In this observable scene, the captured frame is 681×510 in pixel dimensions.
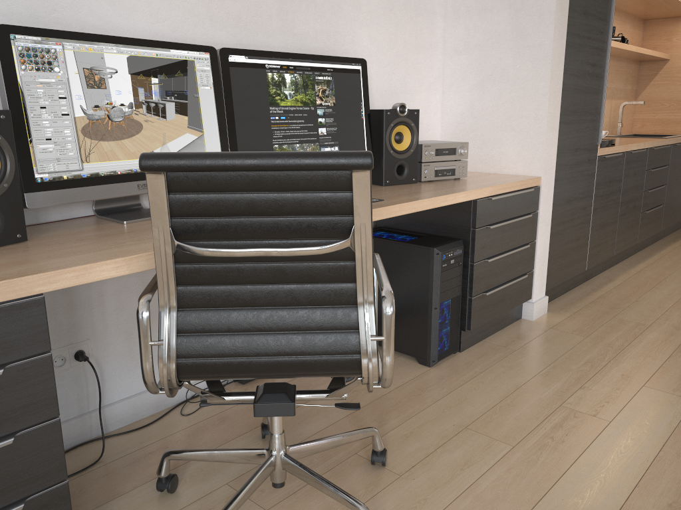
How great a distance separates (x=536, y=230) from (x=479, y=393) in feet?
3.45

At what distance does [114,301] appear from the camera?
1.98 m

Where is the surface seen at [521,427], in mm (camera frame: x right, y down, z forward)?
(628, 598, 2045)

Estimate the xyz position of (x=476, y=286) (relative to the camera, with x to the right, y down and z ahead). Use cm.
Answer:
(60, 14, 260)

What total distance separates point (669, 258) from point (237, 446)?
3718 millimetres

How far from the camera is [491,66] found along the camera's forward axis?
299 centimetres

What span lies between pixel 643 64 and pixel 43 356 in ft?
19.2

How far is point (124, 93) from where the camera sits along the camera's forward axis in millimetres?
1737

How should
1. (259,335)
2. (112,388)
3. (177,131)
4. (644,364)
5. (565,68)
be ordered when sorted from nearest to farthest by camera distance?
1. (259,335)
2. (177,131)
3. (112,388)
4. (644,364)
5. (565,68)

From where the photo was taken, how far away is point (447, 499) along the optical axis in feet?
5.46

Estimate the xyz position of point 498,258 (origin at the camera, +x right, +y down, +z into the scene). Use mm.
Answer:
(727, 17, 2713)

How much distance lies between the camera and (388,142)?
8.31ft

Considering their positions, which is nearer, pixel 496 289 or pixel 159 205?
pixel 159 205

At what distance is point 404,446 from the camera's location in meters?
1.93

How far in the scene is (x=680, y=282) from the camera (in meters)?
3.75

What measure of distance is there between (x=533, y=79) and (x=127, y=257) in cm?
225

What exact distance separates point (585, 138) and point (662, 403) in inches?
63.3

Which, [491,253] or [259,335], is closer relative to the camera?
[259,335]

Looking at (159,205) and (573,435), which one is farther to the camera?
(573,435)

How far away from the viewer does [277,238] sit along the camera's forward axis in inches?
50.8

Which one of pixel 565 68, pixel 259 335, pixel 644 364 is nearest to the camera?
pixel 259 335

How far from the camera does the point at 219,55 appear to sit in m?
2.02

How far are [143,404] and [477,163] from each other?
2043mm
